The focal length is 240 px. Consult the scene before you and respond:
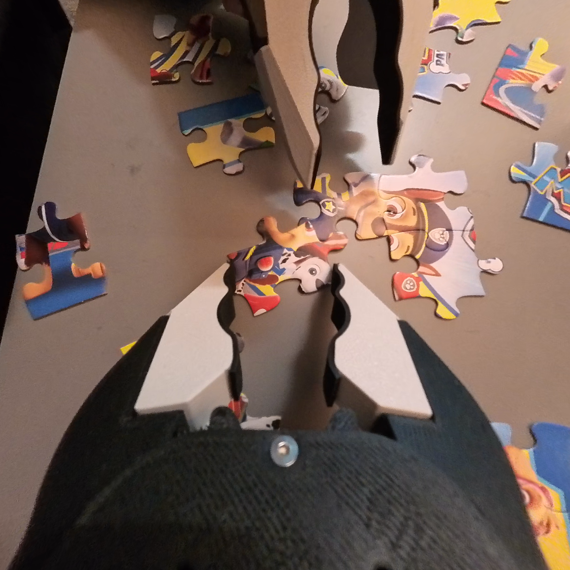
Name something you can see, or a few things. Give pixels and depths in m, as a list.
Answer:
- grey table [139, 185]: 0.162 m

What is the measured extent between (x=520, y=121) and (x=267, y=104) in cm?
18.3

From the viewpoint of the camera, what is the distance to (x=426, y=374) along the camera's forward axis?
7.0 cm

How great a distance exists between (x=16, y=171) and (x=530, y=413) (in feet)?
1.195

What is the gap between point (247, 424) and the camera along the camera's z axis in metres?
0.141

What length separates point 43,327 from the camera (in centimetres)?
14.8

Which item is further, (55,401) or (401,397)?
(55,401)

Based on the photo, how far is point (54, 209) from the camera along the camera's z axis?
6.24 inches

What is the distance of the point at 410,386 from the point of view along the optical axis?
6.7 cm

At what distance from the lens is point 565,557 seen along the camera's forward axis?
0.435 feet

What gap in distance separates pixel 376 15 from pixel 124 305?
20.8 centimetres

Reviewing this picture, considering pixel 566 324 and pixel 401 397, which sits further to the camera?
pixel 566 324

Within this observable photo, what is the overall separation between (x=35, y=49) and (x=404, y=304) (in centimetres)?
31.6

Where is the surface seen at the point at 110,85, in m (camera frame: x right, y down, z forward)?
(-0.126, -0.144, 0.172)

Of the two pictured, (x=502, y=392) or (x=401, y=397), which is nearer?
(x=401, y=397)

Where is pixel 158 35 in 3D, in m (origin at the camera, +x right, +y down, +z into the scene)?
(-0.094, -0.186, 0.178)

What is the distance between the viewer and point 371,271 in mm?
156

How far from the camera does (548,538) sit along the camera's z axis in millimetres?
134
